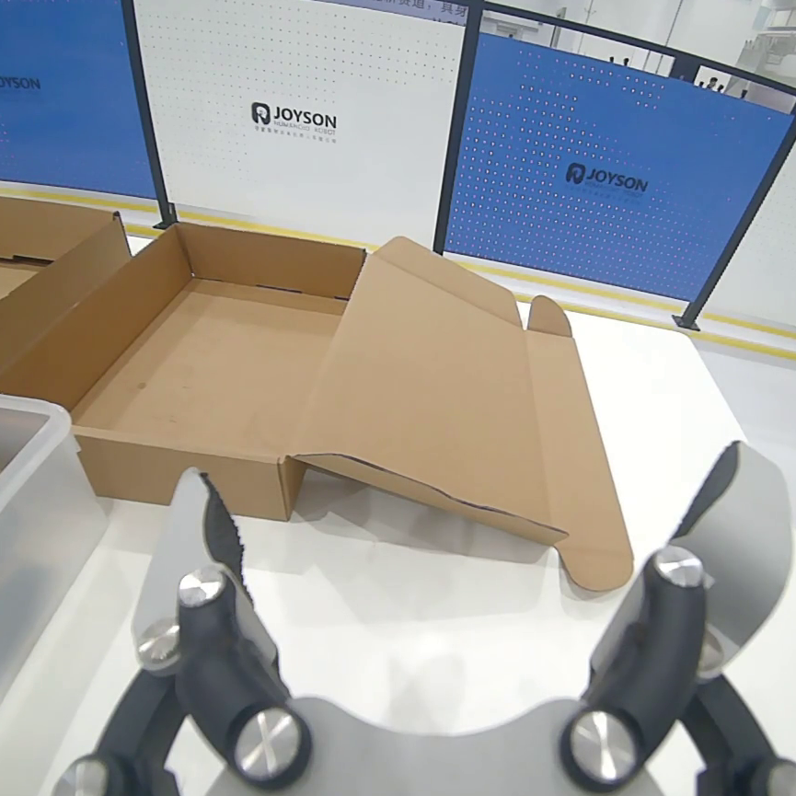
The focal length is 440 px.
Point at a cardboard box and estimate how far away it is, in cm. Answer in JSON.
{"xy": [226, 354], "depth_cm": 42.7}
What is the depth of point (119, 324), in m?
0.398
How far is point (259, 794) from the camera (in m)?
0.054
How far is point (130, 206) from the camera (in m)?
2.325
